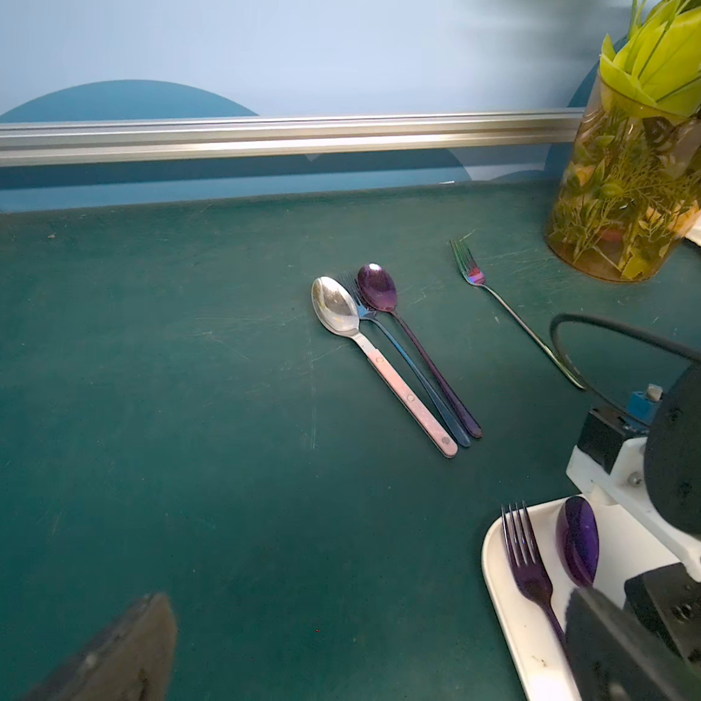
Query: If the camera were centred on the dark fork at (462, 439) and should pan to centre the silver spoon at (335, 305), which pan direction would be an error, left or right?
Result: Right.
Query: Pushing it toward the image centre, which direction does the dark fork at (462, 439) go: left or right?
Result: Left.
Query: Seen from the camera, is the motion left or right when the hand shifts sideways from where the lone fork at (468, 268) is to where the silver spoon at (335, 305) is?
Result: Left.
